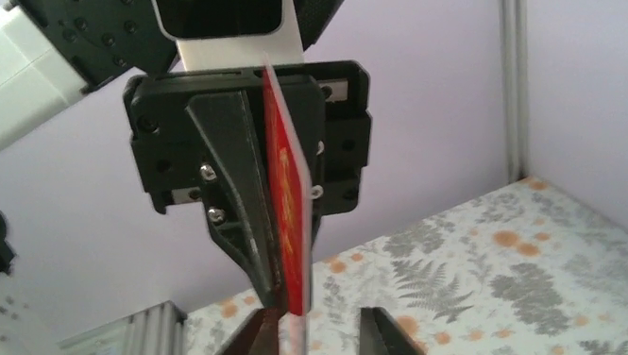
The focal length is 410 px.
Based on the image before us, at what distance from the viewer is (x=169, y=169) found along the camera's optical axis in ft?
0.547

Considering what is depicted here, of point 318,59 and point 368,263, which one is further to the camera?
point 368,263

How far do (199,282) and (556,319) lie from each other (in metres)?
0.585

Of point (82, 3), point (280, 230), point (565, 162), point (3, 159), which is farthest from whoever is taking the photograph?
point (565, 162)

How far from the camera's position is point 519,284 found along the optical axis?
0.583 meters

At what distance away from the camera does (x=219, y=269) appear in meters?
0.758

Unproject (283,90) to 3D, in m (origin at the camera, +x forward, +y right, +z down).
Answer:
(0.147, -0.011, -0.031)

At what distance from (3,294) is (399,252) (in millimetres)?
557

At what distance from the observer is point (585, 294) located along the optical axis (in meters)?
0.541

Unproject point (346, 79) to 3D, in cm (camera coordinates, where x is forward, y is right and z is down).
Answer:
(17.3, 1.4, -4.1)

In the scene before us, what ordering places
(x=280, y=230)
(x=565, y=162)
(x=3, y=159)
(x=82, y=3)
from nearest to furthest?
(x=280, y=230) < (x=82, y=3) < (x=3, y=159) < (x=565, y=162)

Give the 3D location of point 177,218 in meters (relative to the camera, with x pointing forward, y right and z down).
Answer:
(0.691, -0.234, 0.070)

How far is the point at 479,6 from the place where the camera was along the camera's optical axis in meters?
0.654

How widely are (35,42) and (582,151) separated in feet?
2.367

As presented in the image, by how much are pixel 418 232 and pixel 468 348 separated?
0.250 metres

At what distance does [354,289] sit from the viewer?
663 mm

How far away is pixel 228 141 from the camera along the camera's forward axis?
13.4cm

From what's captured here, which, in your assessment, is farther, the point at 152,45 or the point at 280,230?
the point at 152,45

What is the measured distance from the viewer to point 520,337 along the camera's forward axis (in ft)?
1.689

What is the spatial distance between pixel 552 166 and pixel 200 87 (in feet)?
2.458

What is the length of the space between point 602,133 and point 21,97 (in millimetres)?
696

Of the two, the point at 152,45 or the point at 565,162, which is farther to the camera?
the point at 565,162

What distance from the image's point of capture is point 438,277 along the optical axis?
0.638 metres
